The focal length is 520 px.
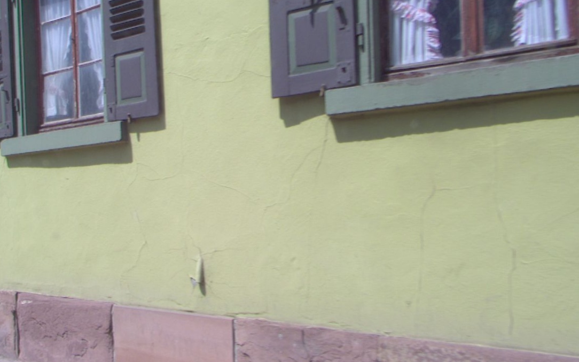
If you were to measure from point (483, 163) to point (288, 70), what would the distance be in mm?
1080

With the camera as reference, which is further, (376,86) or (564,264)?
(376,86)

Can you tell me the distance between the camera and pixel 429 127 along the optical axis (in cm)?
272

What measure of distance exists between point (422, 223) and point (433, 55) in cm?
86

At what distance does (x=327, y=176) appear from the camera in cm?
296

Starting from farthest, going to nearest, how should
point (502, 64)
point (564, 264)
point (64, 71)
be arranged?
point (64, 71) → point (502, 64) → point (564, 264)

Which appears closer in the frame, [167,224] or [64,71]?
[167,224]

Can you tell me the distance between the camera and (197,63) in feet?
10.9

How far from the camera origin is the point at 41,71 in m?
4.20

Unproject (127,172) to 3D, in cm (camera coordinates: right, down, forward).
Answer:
(-114, -6, 358)

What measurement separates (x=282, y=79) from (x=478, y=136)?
1.05 m

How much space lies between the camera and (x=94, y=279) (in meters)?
3.74

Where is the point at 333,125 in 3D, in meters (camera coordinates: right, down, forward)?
(0.23, -0.29, 2.94)

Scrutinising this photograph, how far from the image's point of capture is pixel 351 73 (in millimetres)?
2823

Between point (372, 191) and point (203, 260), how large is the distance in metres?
1.15

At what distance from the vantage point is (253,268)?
124 inches

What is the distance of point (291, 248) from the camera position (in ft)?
9.93

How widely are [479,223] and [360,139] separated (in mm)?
700

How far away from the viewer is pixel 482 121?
2609mm

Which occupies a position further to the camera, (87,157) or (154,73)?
(87,157)

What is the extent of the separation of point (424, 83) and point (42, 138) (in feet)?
9.31

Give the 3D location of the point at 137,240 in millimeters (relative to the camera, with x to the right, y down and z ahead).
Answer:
(-1064, 402, 3555)

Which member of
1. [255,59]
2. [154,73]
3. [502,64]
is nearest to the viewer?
[502,64]
